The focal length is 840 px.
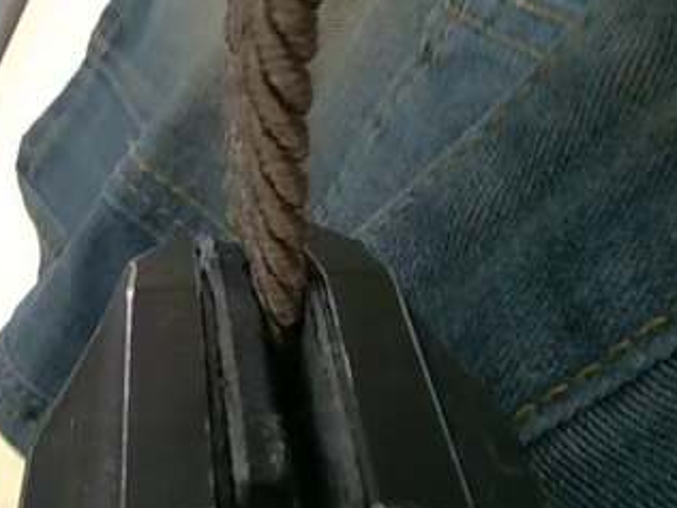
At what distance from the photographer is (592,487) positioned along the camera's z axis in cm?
9.4

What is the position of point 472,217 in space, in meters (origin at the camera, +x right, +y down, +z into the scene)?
(0.017, -0.005, 0.117)

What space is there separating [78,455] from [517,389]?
0.195 feet

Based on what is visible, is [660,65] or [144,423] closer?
[144,423]

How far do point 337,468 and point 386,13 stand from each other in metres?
0.124

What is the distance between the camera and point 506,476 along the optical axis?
0.065 metres

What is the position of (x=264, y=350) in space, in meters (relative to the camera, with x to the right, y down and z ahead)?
(-0.006, 0.008, 0.068)

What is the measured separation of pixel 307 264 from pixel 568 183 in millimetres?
45

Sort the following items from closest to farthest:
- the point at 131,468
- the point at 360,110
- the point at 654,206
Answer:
the point at 131,468 < the point at 654,206 < the point at 360,110

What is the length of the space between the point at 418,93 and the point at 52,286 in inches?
5.80

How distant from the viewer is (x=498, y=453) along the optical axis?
0.217 feet

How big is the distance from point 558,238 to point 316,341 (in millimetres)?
46

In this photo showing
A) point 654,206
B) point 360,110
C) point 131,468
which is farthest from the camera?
point 360,110

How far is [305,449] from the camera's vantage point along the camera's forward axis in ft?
0.220

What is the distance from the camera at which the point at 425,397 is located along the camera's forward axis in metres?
0.067

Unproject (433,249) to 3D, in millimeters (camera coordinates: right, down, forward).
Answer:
(13, -1, 121)

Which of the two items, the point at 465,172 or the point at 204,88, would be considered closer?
the point at 465,172

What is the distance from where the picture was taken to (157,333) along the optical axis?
2.61 inches

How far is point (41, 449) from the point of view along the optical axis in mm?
62

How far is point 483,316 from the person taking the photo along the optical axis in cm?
11.1

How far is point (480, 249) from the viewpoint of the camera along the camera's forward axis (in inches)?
4.51

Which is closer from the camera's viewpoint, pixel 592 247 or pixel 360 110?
pixel 592 247

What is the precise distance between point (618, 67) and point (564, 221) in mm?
19
